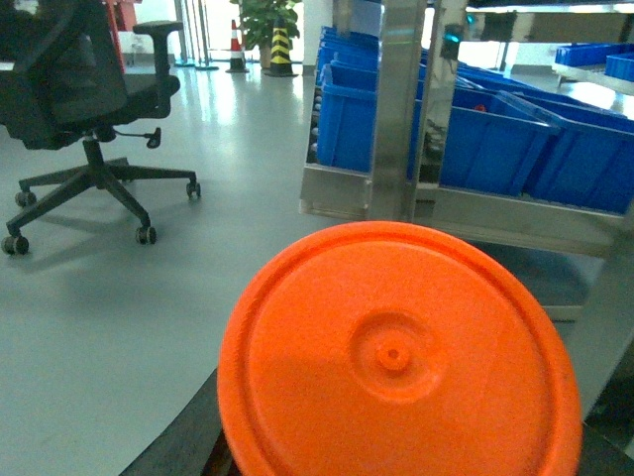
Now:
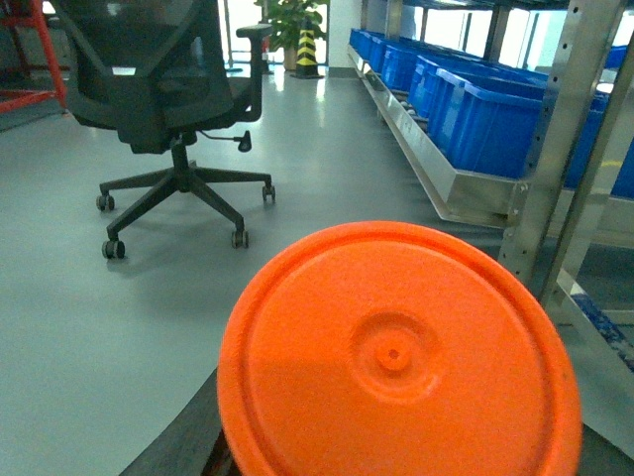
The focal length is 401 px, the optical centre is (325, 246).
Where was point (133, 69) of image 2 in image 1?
[11, 64]
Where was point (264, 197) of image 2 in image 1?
[190, 194]
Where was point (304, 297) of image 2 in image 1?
moved
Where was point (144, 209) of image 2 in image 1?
[51, 205]
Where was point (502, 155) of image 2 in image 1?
[358, 149]
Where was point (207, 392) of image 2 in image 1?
on the gripper
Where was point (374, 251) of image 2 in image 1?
moved
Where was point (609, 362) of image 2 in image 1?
hidden
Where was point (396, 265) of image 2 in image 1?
moved
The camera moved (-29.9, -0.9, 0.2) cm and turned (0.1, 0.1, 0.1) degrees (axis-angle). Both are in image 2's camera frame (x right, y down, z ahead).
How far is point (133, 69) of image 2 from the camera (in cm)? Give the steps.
Match in image 1: (11, 64)
Lens distortion: small
Without the rotation = (11, 64) rotated by (-0.1, -0.1, -0.1) degrees = (10, 65)
Shift in x = 10 - 133 = -123 px
Pixels from centre = 10 - 325 = -315 px
Depth = (focal length * move right - pixels from centre * move ahead) / shift = (401 * (-29.9) - (-315) * 0.2) / (-123) = (-11989.9 - (-63)) / (-123) = -11926.9 / (-123) = 97.0 cm
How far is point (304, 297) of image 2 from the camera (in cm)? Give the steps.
Match in image 1: it moved, so can't triangulate
Depth ~ 6.6 cm
